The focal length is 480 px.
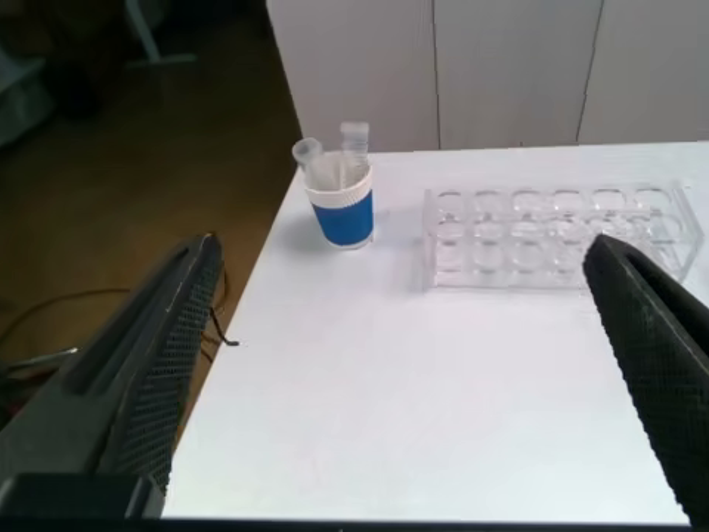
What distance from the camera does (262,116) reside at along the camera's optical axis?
2.334 m

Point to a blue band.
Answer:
(338, 206)

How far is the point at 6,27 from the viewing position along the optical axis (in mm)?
2653

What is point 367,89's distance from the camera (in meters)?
1.301

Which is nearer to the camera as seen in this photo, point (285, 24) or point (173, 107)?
point (285, 24)

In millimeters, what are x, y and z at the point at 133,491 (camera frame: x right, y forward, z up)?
(-28, 60, -28)

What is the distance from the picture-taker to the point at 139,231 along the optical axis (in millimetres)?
1910

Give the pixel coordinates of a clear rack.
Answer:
(559,237)

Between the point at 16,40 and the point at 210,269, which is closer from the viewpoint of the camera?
the point at 210,269

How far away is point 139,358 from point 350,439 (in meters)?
0.345

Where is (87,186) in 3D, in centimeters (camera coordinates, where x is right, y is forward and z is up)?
(-123.1, 219.8, 36.5)

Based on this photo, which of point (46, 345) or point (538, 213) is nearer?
point (538, 213)

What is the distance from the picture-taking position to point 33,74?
2.759 metres

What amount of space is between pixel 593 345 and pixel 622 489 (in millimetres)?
121

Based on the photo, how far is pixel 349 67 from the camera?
1252mm

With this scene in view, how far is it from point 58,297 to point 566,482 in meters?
1.856

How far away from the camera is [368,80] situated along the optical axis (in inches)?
50.46

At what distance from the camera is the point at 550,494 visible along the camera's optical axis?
0.343 metres

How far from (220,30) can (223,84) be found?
80.3 centimetres
